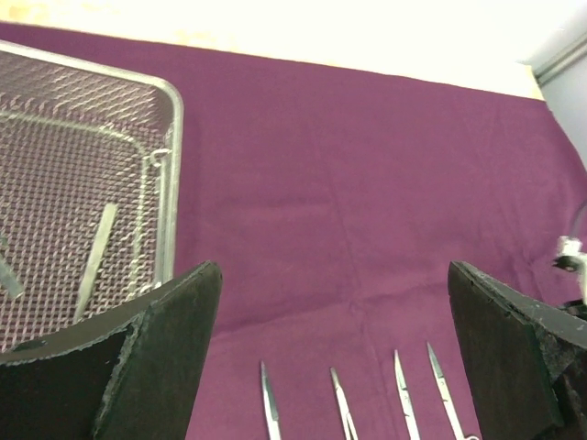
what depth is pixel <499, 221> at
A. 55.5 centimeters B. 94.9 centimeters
A. 55.5 centimeters
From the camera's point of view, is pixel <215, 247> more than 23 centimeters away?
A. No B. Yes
B. Yes
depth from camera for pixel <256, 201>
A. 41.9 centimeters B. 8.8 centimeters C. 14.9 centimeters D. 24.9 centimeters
A. 41.9 centimeters
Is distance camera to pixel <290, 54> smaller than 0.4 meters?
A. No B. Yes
A. No
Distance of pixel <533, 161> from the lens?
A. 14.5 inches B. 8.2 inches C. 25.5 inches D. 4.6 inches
C. 25.5 inches
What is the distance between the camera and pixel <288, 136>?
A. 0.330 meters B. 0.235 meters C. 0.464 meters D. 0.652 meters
C. 0.464 meters
